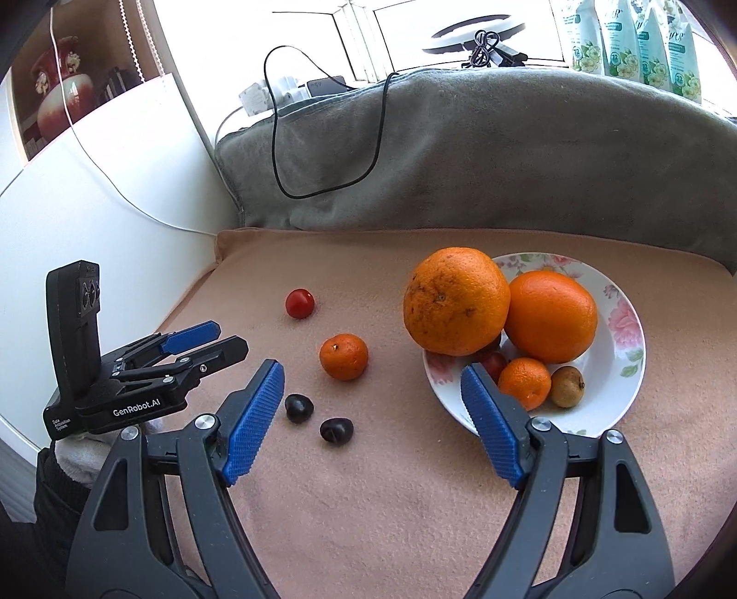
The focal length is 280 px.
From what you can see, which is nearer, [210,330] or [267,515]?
[267,515]

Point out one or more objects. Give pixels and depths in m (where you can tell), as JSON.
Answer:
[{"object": "red tomato", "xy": [300, 304], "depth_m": 0.298}, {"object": "grey towel", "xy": [483, 151], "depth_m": 0.227}, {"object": "small mandarin", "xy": [524, 383], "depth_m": 0.150}, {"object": "white wall", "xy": [91, 208]}, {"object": "floral plate", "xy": [622, 368]}]

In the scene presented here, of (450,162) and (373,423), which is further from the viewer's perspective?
(450,162)

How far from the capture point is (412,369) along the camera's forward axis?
8.77 inches

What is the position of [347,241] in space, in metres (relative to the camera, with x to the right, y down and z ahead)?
(-0.031, -0.068, 0.386)

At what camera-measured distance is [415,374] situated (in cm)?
21.9

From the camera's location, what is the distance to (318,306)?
31.3 cm

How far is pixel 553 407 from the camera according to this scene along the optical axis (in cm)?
15.2

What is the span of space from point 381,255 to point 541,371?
234 mm

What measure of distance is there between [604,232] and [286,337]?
0.371 m

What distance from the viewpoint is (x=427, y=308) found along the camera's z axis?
0.170 metres

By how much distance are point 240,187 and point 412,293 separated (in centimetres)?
41.0

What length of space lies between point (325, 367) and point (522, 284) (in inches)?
6.43

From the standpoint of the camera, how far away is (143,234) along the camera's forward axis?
34.0 centimetres

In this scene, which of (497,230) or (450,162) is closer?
(450,162)

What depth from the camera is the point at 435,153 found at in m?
0.246

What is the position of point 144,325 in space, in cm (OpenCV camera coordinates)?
(-37.3, 5.7, 35.8)

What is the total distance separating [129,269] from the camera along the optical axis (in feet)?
1.065
